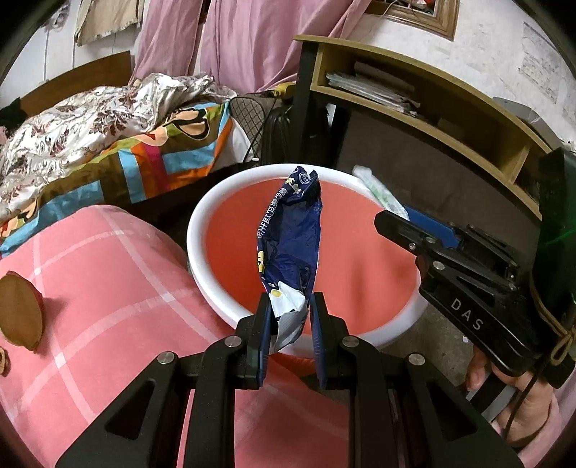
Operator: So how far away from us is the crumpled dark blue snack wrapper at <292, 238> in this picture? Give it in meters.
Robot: 0.154
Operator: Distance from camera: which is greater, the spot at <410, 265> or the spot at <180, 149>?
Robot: spot at <180, 149>
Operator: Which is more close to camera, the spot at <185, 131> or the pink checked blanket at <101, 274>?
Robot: pink checked blanket at <101, 274>
